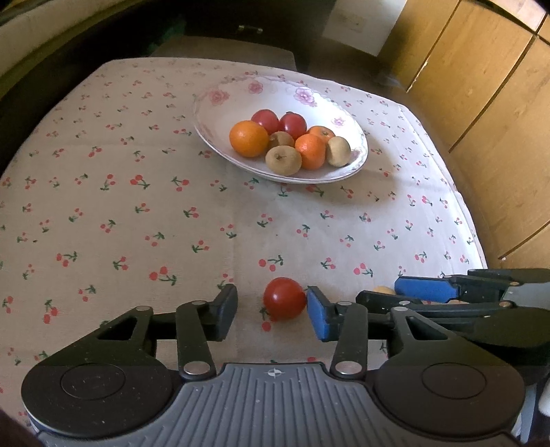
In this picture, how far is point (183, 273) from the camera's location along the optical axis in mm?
173

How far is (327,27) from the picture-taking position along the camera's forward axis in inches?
41.04

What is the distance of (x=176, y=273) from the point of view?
17.1 centimetres

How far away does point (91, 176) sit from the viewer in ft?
0.616

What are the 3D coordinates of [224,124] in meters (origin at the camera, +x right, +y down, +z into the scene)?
(-0.052, -0.114, 0.252)

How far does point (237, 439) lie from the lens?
3.8 cm

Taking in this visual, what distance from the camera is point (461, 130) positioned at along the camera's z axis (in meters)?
0.671

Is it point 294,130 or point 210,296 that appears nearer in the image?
point 210,296

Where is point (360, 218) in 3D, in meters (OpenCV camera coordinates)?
(0.085, -0.013, 0.242)

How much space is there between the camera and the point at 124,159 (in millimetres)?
207

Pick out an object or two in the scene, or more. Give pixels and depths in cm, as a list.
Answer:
- floral bowl (223,113): 25.8 cm
- cherry-print tablecloth (138,213): 18.5 cm
- red tomato (284,298): 15.3 cm

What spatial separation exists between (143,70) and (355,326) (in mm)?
426

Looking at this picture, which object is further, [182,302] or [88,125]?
[88,125]

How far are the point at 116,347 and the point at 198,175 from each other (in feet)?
0.594

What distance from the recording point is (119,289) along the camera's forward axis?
153 mm

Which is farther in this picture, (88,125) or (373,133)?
(373,133)

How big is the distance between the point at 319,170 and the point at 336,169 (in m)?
0.018

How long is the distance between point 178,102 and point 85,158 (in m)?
0.135
